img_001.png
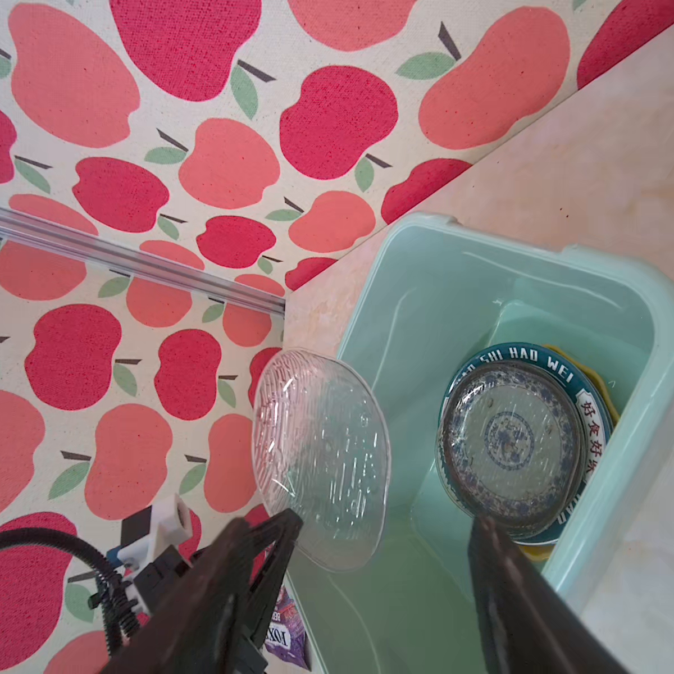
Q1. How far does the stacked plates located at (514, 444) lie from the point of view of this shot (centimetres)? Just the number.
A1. 38.6

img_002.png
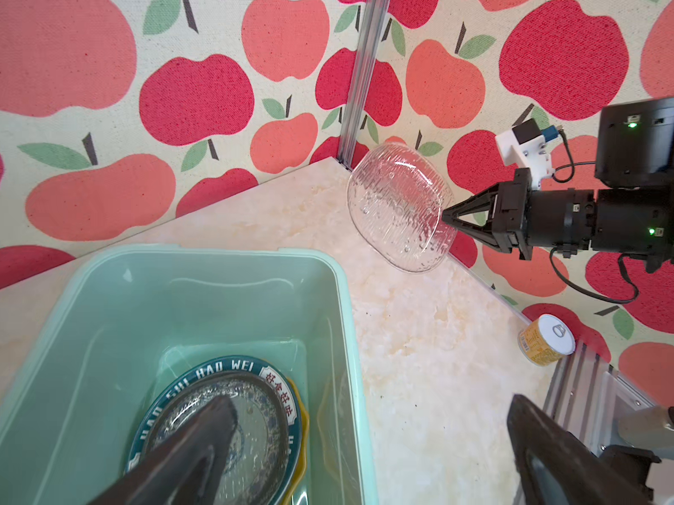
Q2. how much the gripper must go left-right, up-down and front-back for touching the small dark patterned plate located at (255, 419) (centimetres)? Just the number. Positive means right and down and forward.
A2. (-14.1, 25.8, 17.0)

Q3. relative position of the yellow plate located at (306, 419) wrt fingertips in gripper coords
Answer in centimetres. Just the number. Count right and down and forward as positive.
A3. (-8.1, 27.6, 18.1)

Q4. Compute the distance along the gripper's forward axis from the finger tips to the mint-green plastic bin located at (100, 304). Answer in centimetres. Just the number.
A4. 16.2

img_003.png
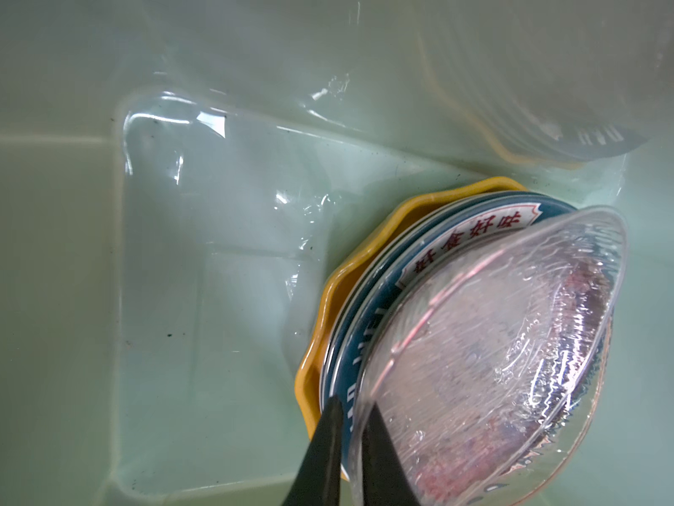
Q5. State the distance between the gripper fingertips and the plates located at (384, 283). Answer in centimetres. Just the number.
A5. 4.6

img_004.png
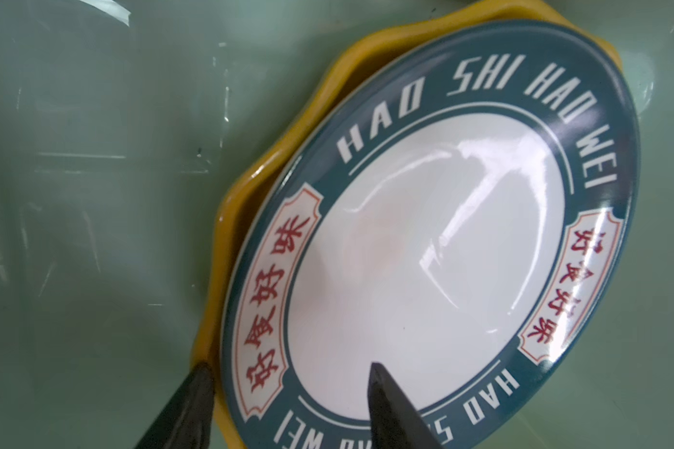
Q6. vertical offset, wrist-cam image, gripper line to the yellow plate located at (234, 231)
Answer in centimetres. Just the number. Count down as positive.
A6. -4.0

